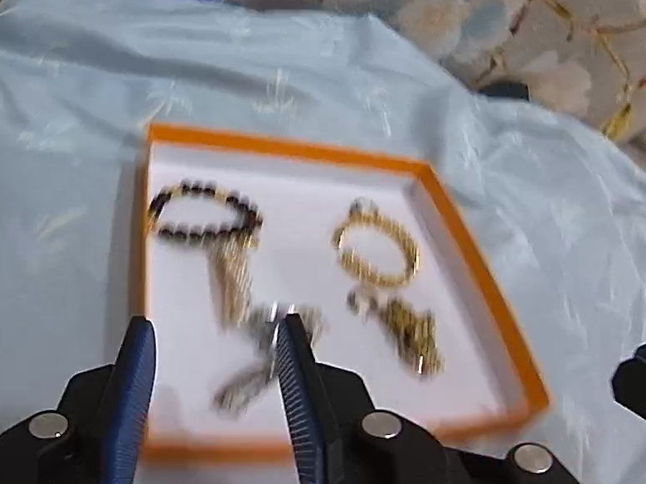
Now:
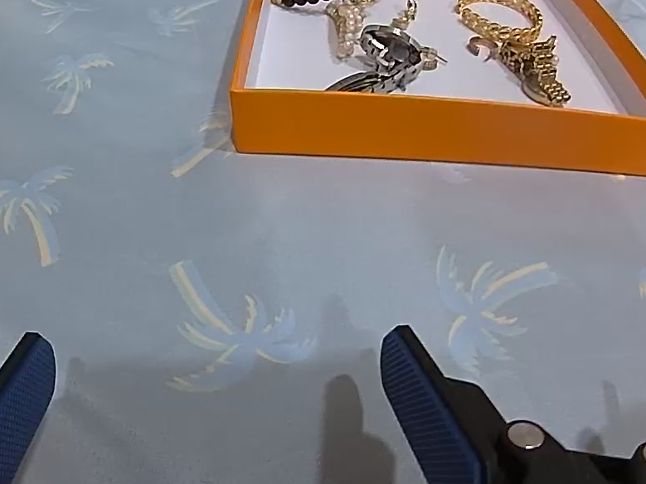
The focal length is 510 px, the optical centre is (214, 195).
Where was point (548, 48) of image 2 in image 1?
[431, 320]
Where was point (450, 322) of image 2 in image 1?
out of view
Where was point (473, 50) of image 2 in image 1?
[353, 306]
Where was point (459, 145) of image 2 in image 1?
hidden
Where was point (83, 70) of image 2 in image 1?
out of view
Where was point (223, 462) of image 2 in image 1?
out of view
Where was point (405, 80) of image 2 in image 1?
hidden
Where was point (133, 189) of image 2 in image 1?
out of view
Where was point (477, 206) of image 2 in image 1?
out of view
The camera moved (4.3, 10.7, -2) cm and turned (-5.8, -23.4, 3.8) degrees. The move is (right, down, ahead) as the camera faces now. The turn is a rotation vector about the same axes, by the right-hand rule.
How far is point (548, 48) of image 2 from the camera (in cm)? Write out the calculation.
In image 1: (431, 320)
Lens distortion: too large to triangulate
Depth ≈ 20.7 cm
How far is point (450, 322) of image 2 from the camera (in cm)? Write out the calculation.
In image 1: out of view, so can't triangulate
Depth ≈ 14.2 cm
